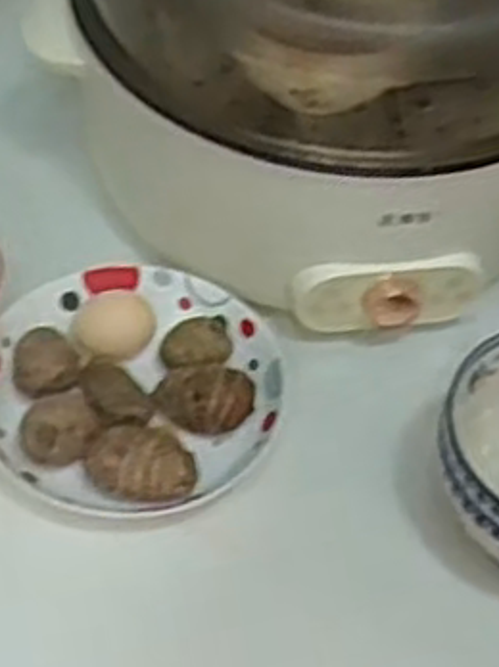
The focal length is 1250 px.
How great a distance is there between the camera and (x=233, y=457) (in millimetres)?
725

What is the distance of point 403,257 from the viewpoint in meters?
0.770

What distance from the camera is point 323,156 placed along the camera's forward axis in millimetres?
748

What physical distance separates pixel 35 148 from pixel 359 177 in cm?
26.5

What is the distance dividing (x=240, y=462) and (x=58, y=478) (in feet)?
0.346

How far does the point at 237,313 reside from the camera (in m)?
0.784

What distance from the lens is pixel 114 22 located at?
74.4cm

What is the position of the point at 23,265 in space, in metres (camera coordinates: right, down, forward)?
(-0.147, -0.044, 0.822)

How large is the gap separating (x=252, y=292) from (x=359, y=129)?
0.400 feet

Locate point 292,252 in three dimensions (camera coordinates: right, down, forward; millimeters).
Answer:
(27, -50, 775)

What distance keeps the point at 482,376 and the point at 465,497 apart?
95mm

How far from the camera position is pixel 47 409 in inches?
27.79

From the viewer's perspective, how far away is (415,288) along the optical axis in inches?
30.23

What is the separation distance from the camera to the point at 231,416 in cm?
72.2

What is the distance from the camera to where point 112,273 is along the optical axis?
0.793m

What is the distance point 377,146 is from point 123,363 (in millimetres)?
199

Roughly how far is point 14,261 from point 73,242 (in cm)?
4.3

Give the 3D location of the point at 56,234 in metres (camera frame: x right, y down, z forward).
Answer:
(-0.129, -0.066, 0.844)
